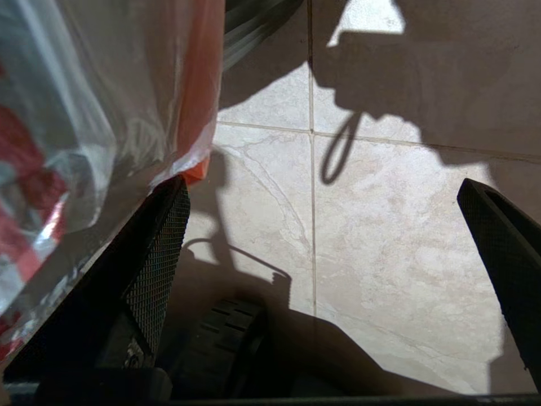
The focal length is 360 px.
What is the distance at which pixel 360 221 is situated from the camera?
1.100ft

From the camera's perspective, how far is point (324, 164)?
0.316 meters

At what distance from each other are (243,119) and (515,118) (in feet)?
0.690

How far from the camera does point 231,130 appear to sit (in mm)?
332

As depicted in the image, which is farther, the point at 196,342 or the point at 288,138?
the point at 196,342

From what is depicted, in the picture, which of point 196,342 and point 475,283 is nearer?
point 475,283

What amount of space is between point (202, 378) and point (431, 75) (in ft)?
1.103

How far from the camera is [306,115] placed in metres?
0.295

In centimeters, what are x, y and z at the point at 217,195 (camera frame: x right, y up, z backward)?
(-5.6, 0.8, -38.6)

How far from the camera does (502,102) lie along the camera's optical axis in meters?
0.234

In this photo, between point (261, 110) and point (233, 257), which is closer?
point (261, 110)

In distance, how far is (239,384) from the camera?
38.3 centimetres

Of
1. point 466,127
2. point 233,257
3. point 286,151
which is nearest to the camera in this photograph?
point 466,127

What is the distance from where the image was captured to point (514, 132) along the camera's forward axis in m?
0.241

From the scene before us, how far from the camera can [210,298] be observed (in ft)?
1.648

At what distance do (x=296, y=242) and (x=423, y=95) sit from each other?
7.69 inches

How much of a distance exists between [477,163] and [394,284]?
15.5 centimetres

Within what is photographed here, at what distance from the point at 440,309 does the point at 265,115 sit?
0.263 meters

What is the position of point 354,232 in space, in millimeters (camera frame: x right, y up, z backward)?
(80, -28, -345)

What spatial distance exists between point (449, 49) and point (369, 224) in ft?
0.529

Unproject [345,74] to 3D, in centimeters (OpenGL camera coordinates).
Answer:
(5.5, 9.5, -26.4)

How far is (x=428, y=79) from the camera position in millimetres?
244

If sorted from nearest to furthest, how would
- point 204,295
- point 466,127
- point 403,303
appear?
point 466,127, point 403,303, point 204,295
